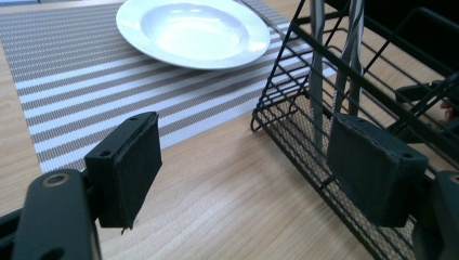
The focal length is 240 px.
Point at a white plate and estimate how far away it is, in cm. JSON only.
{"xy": [206, 35], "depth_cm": 36.1}
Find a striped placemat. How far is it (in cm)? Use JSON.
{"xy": [90, 82], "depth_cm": 26.7}
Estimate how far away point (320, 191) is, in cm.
19.5
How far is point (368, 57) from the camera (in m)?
0.426
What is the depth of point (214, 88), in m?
0.299
